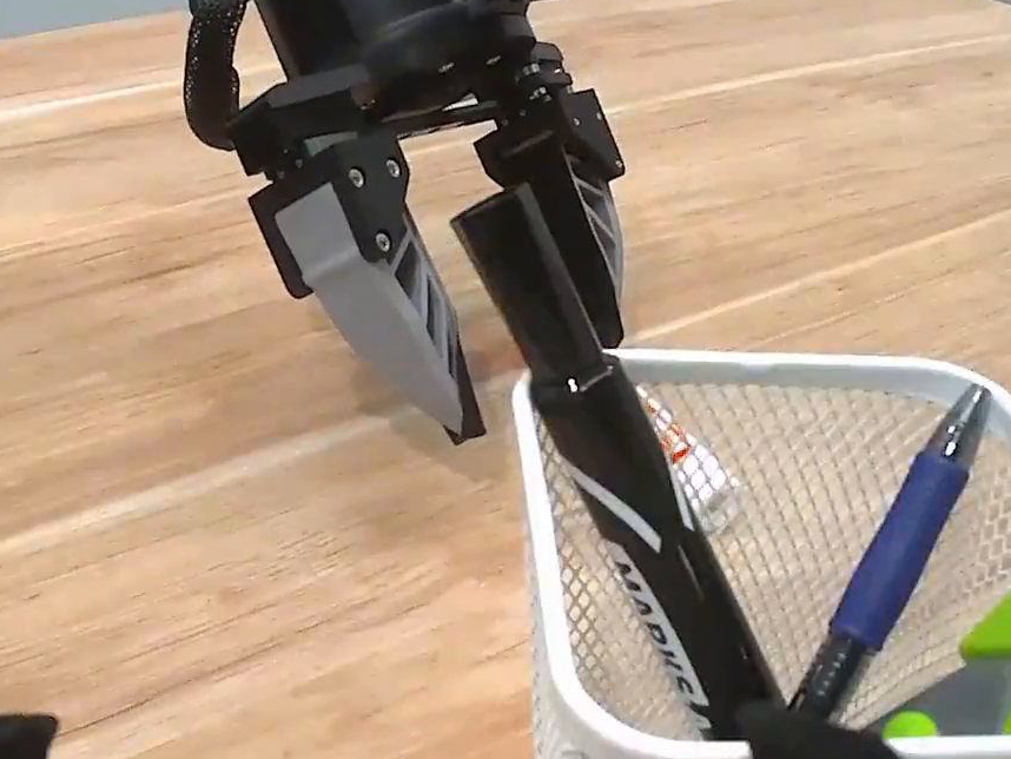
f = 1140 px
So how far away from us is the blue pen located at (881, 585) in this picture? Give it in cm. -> 20.3 cm
